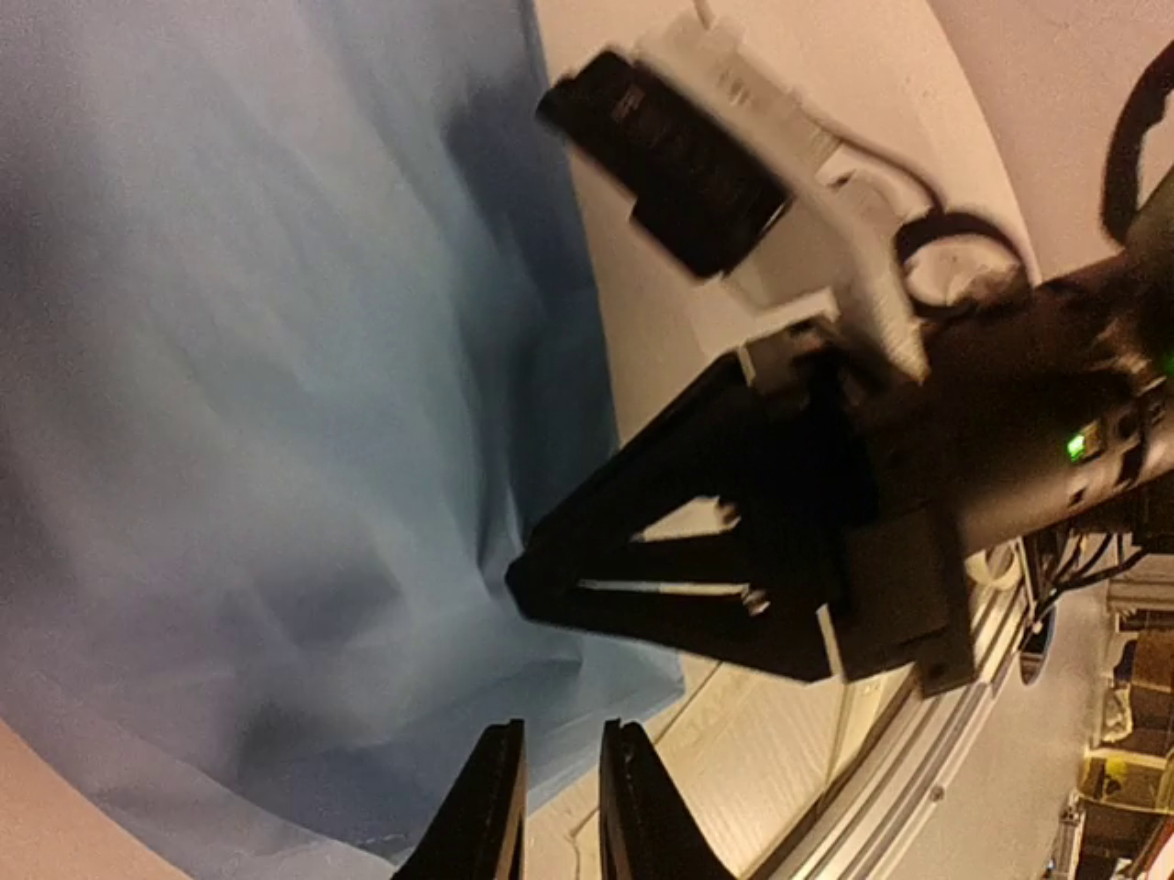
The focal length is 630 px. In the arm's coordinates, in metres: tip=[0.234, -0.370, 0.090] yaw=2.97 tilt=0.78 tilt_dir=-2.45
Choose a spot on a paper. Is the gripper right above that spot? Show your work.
Paper: at (241, 367)
Where the gripper would land: (573, 744)
Gap right in the image ≈ -0.049 m
Gap up in the image ≈ 0.073 m
Image right, in the arm's axes = (cos(yaw), sin(yaw)) = (cos(2.97), sin(2.97)) = (-0.985, 0.171)
Image up, in the arm's axes = (-sin(yaw), cos(yaw)) = (-0.171, -0.985)
Move = gap right * image right + gap up * image up = -0.049 * (-0.985, 0.171) + 0.073 * (-0.171, -0.985) = (0.036, -0.080) m
Target = tip + move = (0.234, -0.370) + (0.036, -0.080) = (0.270, -0.450) m
Length of the move = sqrt(0.036^2 + (-0.080)^2) = 0.088 m
Lined up (within 0.02 m)? 0.088 >= 0.02, so no
